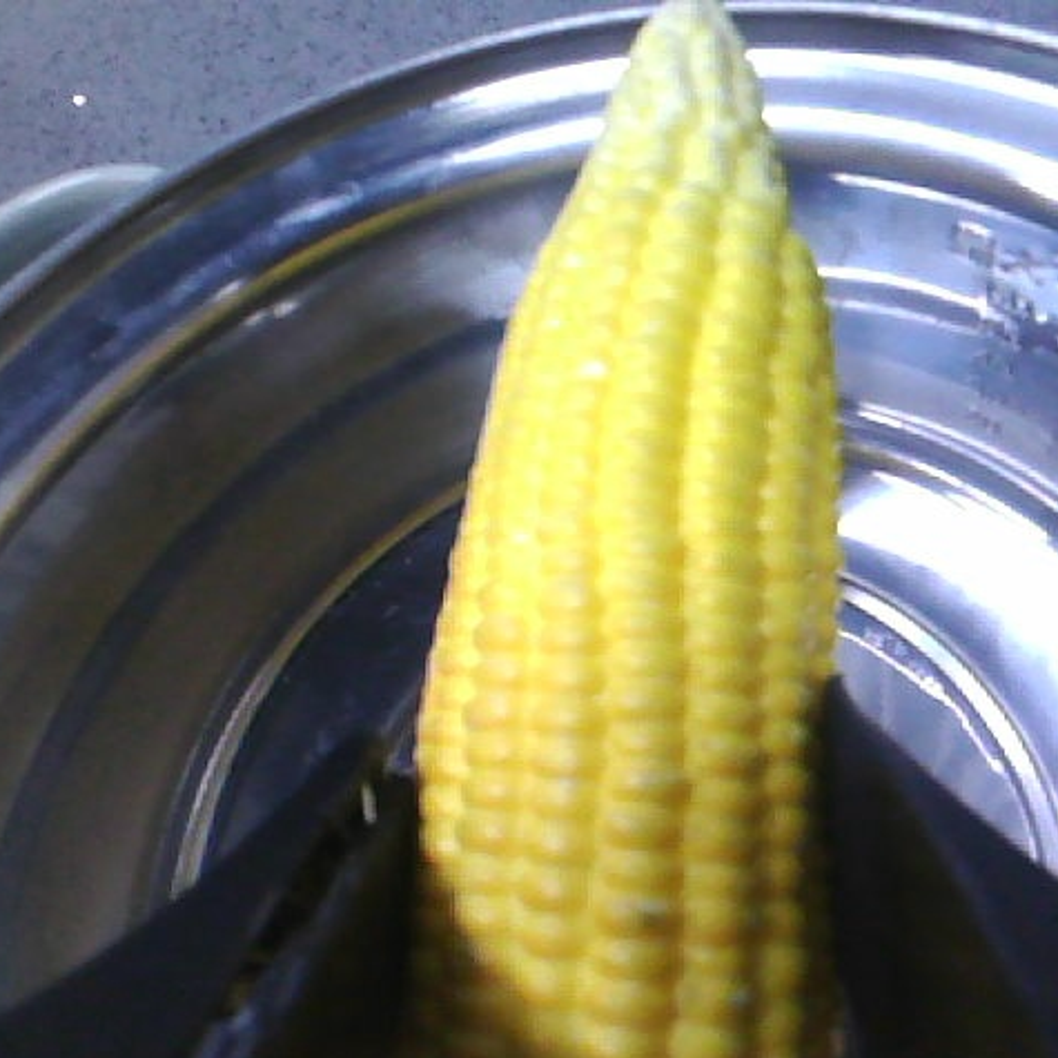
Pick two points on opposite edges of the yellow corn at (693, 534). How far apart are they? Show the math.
Actual size ~ 3.9 cm
Edges: (457, 534), (836, 534)
Apparent size = 836 - 457 = 379 px
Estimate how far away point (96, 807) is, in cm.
17.7
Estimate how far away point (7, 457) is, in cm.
16.4
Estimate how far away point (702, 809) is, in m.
0.096
